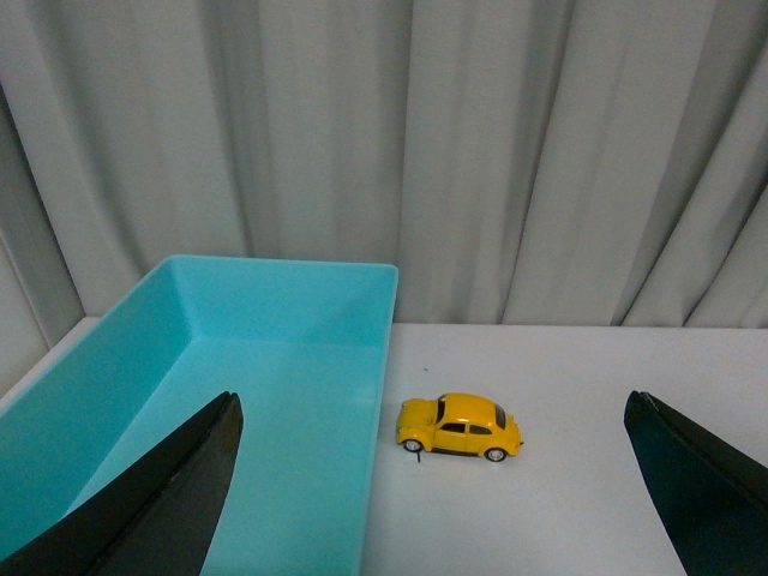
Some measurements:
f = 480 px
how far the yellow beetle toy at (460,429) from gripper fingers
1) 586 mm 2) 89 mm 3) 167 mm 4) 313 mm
4) 313 mm
